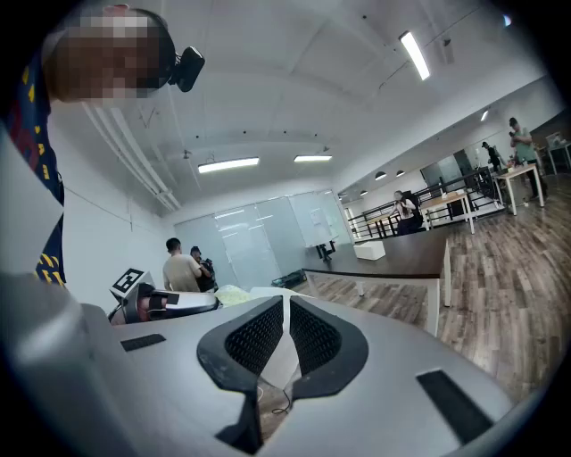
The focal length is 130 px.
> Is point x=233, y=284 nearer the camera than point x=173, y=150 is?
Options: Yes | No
No
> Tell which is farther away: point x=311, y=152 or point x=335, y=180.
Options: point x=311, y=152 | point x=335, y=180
point x=335, y=180
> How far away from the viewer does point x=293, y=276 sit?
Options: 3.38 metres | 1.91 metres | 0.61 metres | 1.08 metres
3.38 metres
